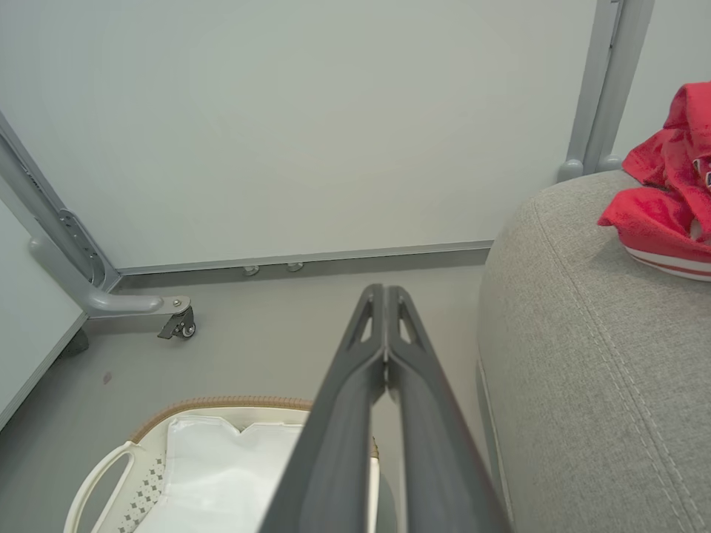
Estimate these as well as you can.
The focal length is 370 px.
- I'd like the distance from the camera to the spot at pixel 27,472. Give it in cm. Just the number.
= 57.9
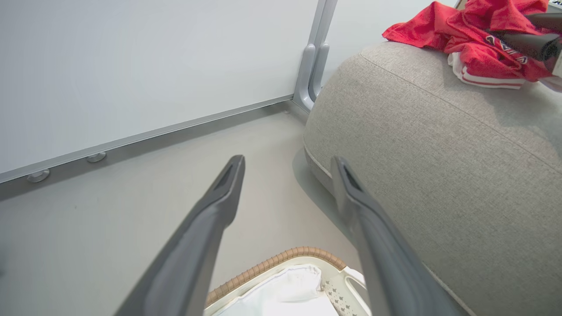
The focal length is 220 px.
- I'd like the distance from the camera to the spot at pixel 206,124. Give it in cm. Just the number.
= 62.8
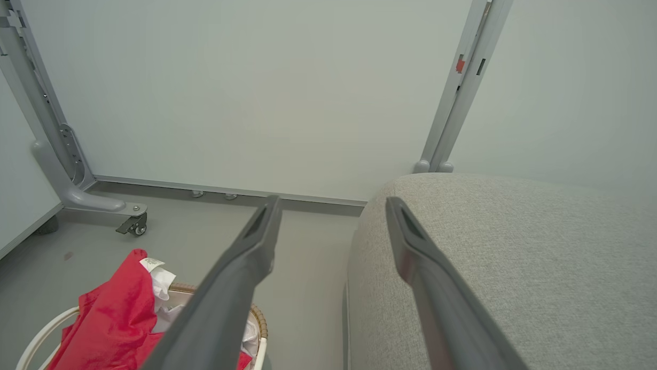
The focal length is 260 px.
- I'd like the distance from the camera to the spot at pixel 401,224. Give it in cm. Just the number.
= 9.1
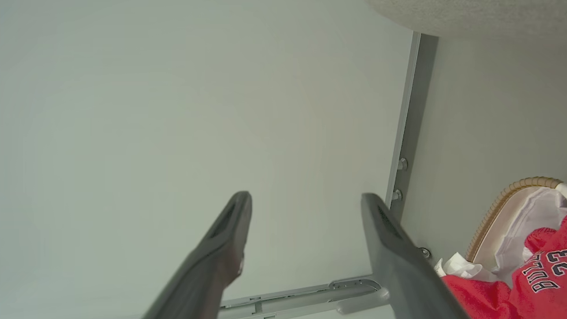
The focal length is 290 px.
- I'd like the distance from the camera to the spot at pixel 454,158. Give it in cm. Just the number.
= 63.1
